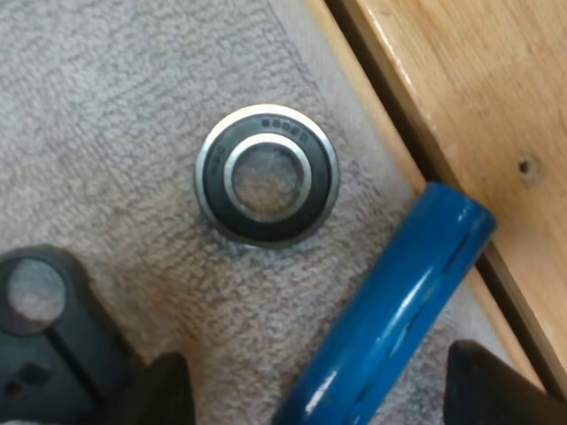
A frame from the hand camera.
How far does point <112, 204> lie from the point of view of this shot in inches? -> 4.3 inches.
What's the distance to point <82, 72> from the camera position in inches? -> 4.2 inches.
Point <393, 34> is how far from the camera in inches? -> 4.6 inches.
